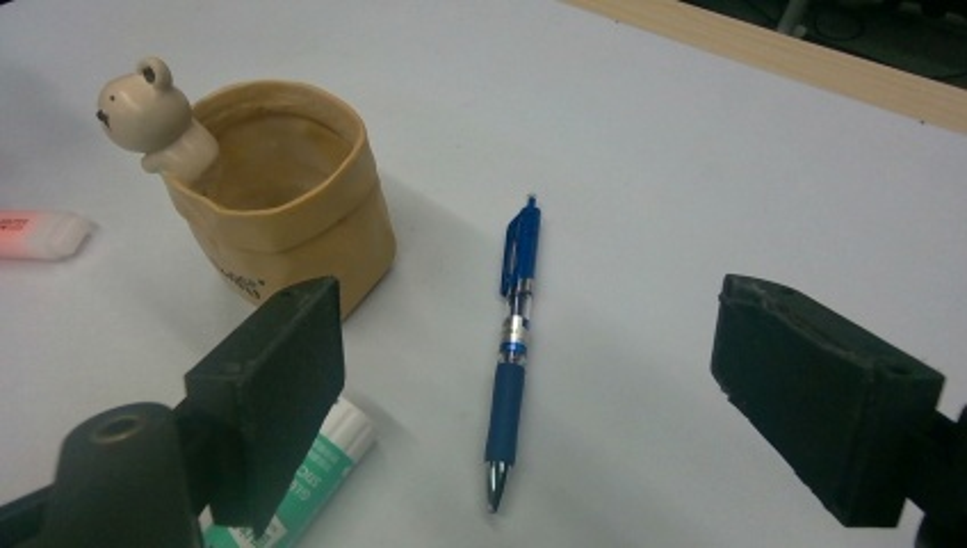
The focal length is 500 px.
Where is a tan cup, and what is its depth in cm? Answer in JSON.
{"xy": [283, 211], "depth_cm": 15.7}
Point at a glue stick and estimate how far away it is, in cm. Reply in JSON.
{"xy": [42, 234], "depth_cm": 23.7}
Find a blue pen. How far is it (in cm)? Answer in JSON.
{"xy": [525, 224], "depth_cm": 23.9}
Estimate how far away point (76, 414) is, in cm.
19.7
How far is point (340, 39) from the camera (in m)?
0.358
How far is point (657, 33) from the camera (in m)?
0.389
